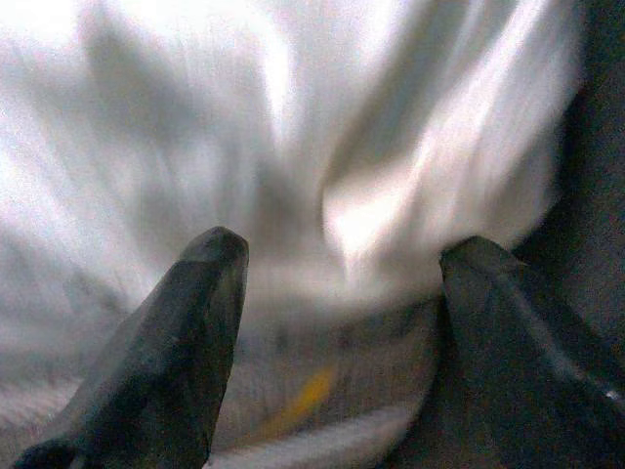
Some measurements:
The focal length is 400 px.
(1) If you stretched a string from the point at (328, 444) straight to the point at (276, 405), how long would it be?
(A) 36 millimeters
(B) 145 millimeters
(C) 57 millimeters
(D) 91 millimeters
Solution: C
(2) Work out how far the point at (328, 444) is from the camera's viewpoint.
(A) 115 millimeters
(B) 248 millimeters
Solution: B
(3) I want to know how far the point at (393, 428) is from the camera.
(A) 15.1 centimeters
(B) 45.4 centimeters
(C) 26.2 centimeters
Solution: C
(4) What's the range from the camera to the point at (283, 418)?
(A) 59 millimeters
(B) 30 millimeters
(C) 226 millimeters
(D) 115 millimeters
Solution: C
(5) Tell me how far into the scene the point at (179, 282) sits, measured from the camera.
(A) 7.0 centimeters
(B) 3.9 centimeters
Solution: A
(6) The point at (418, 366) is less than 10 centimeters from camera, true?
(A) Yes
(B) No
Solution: B
